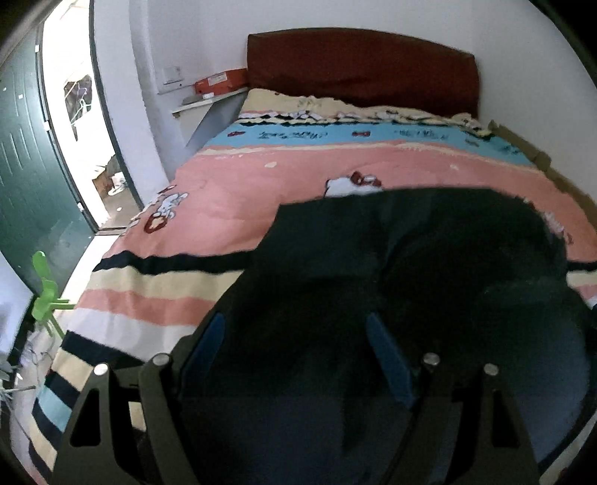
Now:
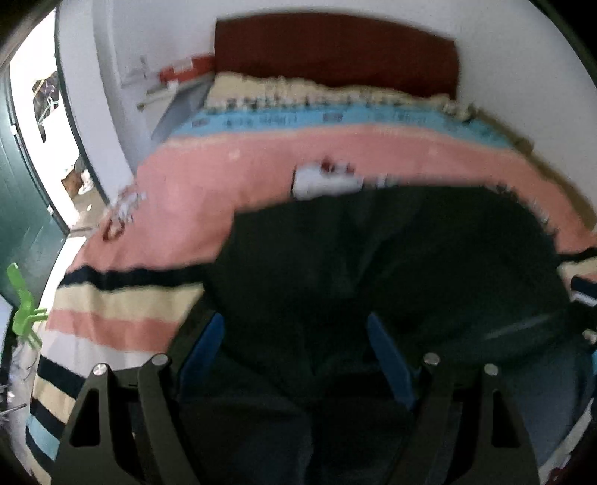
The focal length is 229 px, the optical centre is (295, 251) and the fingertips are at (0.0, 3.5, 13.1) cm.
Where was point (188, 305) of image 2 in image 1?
[228, 287]
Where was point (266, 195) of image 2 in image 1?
[301, 201]
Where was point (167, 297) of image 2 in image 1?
[209, 280]
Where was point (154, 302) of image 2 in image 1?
[196, 283]
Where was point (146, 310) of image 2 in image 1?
[188, 290]
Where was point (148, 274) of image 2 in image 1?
[191, 260]
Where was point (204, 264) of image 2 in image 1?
[247, 252]
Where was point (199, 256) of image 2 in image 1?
[241, 246]
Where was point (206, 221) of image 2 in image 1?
[245, 219]
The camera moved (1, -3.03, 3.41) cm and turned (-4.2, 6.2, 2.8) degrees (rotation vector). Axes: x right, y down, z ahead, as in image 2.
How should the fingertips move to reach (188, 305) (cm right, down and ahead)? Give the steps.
In image 1: (228, 287)
Lens distortion: too large to triangulate
Estimated depth ~ 21.7 cm
Right of the camera ~ -11.2 cm
Down from the camera ~ 5.6 cm
From the fingertips = (right, down, depth) - fingertips = (-11.2, 5.6, 21.7) - (0.0, 3.5, 13.1) = (-11.2, 2.1, 8.6) cm
Between the fingers? no
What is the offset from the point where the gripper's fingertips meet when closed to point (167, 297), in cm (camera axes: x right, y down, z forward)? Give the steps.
In image 1: (209, 280)
Lens distortion: too large to triangulate
Estimated depth ~ 22.5 cm
Right of the camera ~ -14.4 cm
Down from the camera ~ 5.2 cm
From the fingertips = (right, down, depth) - fingertips = (-14.4, 5.2, 22.5) - (0.0, 3.5, 13.1) = (-14.4, 1.7, 9.4) cm
Between the fingers? no
